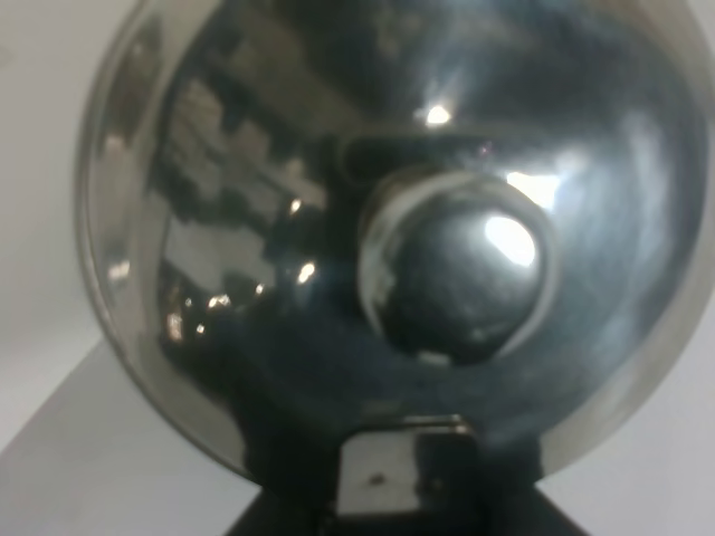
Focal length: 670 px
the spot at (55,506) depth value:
30 centimetres
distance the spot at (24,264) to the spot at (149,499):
15 centimetres
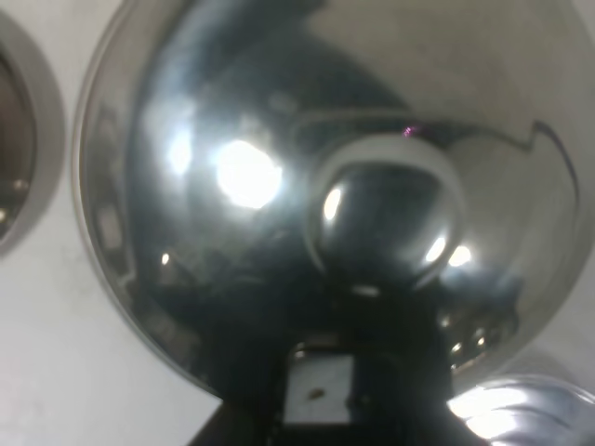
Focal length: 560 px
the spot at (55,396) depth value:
18 centimetres
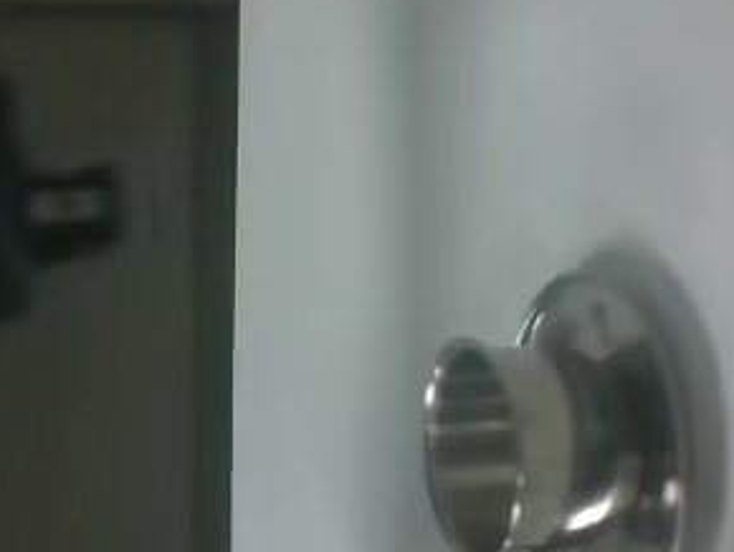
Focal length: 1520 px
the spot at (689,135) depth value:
37 centimetres
